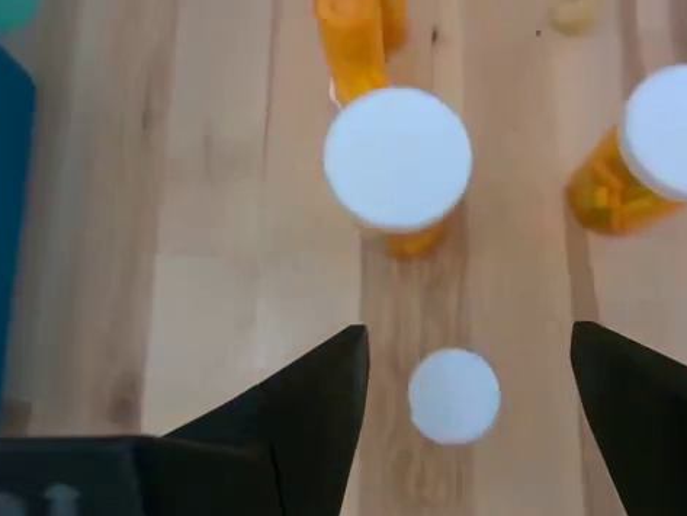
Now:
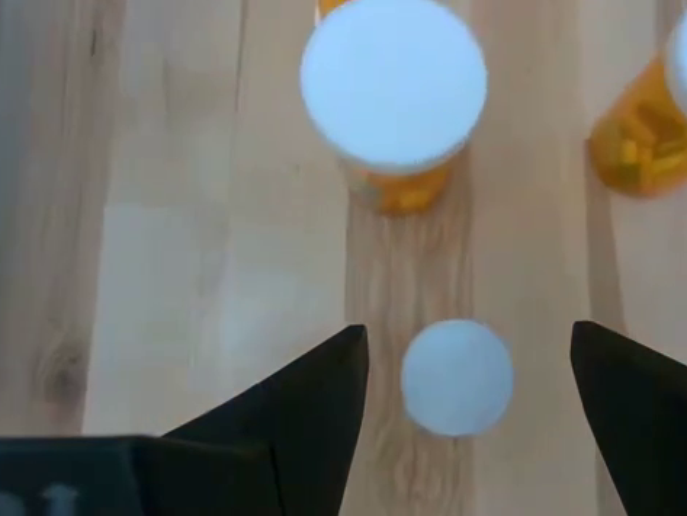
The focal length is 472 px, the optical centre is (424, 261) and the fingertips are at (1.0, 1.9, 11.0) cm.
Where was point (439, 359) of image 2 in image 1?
[440, 379]
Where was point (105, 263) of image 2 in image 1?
[157, 303]
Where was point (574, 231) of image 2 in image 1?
[557, 266]
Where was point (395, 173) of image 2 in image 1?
[400, 231]
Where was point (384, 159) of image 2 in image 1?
[390, 221]
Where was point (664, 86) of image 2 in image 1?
[618, 150]
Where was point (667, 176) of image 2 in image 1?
[635, 217]
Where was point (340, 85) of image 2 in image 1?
[356, 164]
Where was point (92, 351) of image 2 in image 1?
[146, 377]
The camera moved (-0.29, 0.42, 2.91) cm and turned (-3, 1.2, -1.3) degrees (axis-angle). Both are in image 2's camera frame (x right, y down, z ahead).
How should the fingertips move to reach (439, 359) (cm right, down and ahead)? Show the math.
In image 1: (440, 379)
Lens distortion: small
With the camera's turn undone = (440, 379) rotated by (3, -1.2, 1.3) degrees = (428, 353)
Shift in x = 428 - 439 = -11 px
Pixels from centre = 428 - 424 = 4 px
Depth = (focal length * move right - pixels from centre * move ahead) / shift = (472 * (-0.29) - 4 * 2.91) / (-11) = (-136.88 - 11.64) / (-11) = -148.52 / (-11) = 13.5 cm
Right of the camera = (x - centre x) * depth / focal length = (439 - 424) * 13.5 / 472 = 0.4 cm
Down from the camera = (y - centre y) * depth / focal length = (359 - 261) * 13.5 / 472 = 2.8 cm
From the fingertips = (right, down, depth) - fingertips = (0.4, 2.8, 13.5) - (1.0, 1.9, 11.0) = (-0.6, 0.9, 2.5) cm
Would the fingertips close on that exact spot? no
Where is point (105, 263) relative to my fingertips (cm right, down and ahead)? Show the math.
In image 1: (157, 303)
Lens distortion: small
With the camera's turn undone = (157, 303) rotated by (3, -1.2, 1.3) degrees = (144, 272)
Shift in x = 144 - 105 = 39 px
Pixels from centre = 144 - 424 = -280 px
Depth = (focal length * move right - pixels from centre * move ahead) / shift = (472 * (-0.29) - (-280) * 2.91) / 39 = (-136.88 - (-814.8)) / 39 = 677.92 / 39 = 17.4 cm
Right of the camera = (x - centre x) * depth / focal length = (105 - 424) * 17.4 / 472 = -11.8 cm
Down from the camera = (y - centre y) * depth / focal length = (263 - 261) * 17.4 / 472 = 0.1 cm
From the fingertips = (right, down, depth) - fingertips = (-11.8, 0.1, 17.4) - (1.0, 1.9, 11.0) = (-12.8, -1.8, 6.4) cm
Would the fingertips close on that exact spot? no
